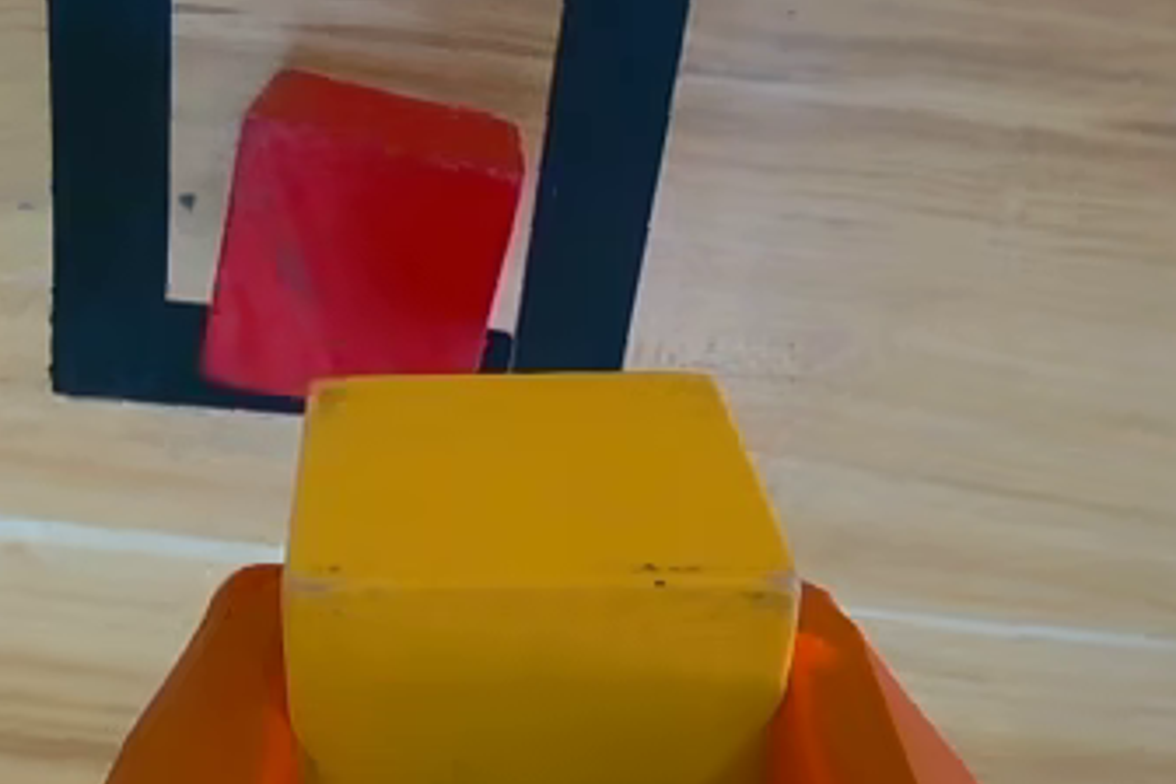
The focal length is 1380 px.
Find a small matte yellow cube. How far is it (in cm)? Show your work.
Location: (540, 596)
Opposite edges: (288, 656), (789, 656)
Span in pixels = 789 - 288 = 501 px
Physical span ≈ 4.2 cm
Depth = focal length × physical span / span in pixels = 1380 × 4.2 / 501 = 11.6 cm
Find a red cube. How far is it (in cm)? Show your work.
Location: (369, 218)
Opposite edges: (228, 221), (499, 275)
Span in pixels = √((499 - 228)² + (275 - 221)²) = 276 px
Physical span ≈ 3.9 cm
Depth = focal length × physical span / span in pixels = 1380 × 3.9 / 276 = 19.5 cm
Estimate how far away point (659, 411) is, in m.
0.13
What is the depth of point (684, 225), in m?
0.23
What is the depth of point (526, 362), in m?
0.25
